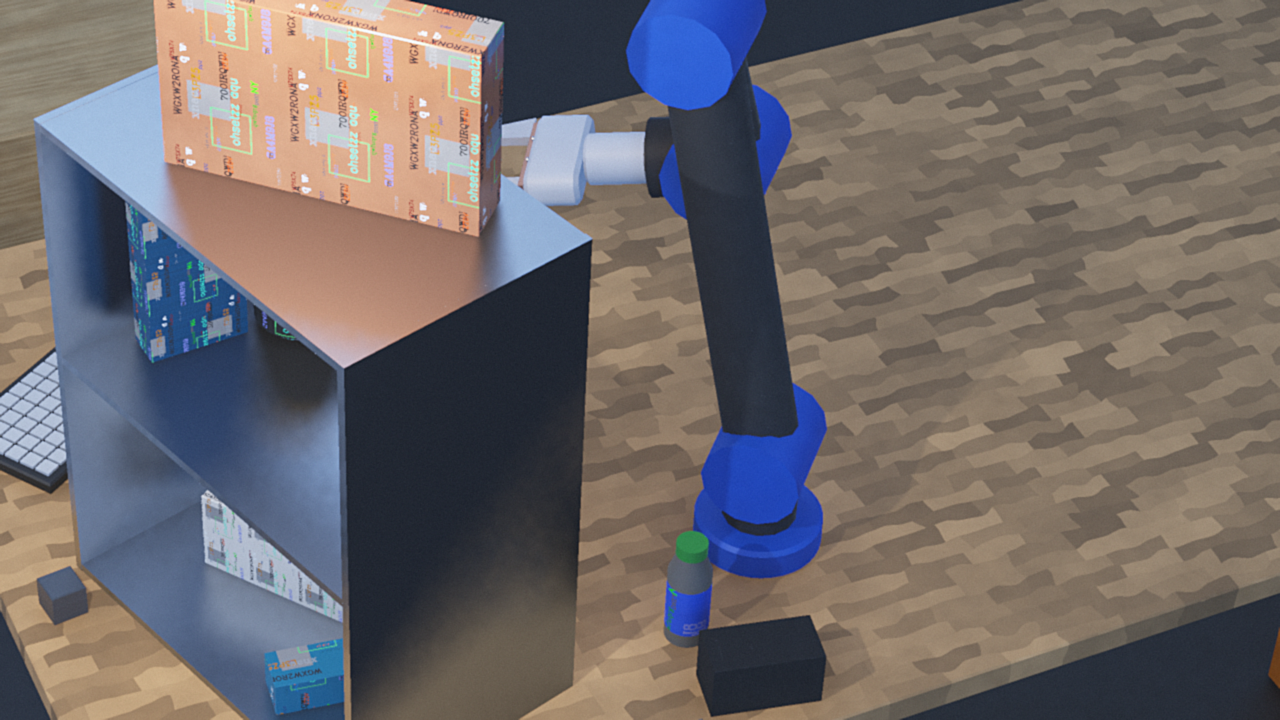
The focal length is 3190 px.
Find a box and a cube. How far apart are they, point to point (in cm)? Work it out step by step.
Box: at (339, 102), depth ≈ 257.3 cm
Cube: at (62, 595), depth ≈ 296.9 cm
Gap across the image ≈ 51.9 cm
Depth gap = 296.9 − 257.3 = 39.6 cm
Straight-line distance = √(gap across the image² + depth gap²) = √(51.9² + 39.6²) = 65.3 cm
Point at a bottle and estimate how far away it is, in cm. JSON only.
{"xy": [688, 590], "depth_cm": 295.3}
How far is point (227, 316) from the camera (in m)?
2.886
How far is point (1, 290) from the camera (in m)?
3.361
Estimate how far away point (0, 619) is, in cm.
410.6
